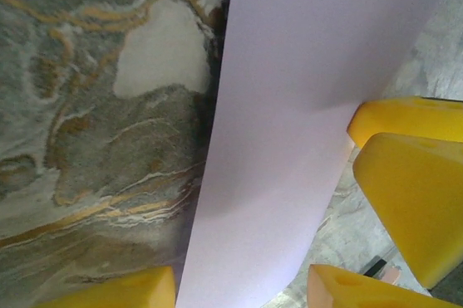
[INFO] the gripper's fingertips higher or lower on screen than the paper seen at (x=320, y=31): Lower.
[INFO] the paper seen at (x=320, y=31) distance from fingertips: 7 cm.
